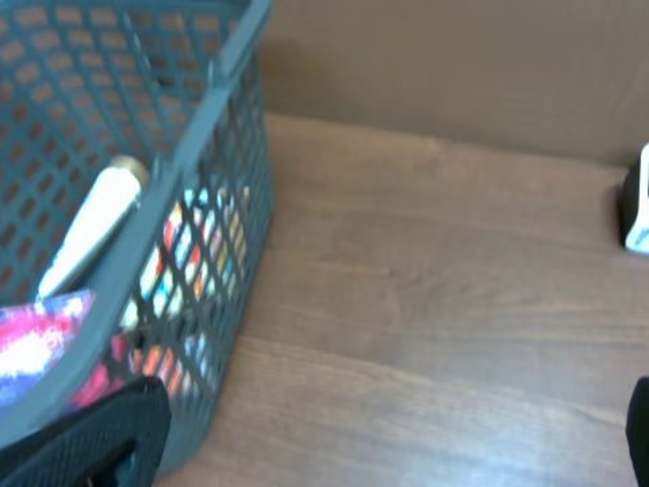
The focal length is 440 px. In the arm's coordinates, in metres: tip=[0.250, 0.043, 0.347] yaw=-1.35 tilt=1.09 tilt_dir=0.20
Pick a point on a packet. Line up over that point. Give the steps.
Packet: at (18, 353)
Going straight down, the gripper lands: below the image
Gap right in the image ≈ -0.311 m
Gap up in the image ≈ 0.118 m
Image right, in the arm's axes = (cos(yaw), sin(yaw)) = (cos(-1.35), sin(-1.35)) = (0.219, -0.976)
Image up, in the arm's axes = (-sin(yaw), cos(yaw)) = (0.976, 0.219)
Move = gap right × image right + gap up × image up = -0.311 × (0.219, -0.976) + 0.118 × (0.976, 0.219) = (0.047, 0.329) m
New position = tip + move = (0.250, 0.043) + (0.047, 0.329) = (0.297, 0.372) m
Distance to move = √(0.047² + 0.329²) = 0.332 m
Lined up already (within 0.02 m)? 0.332 ≥ 0.02, so no
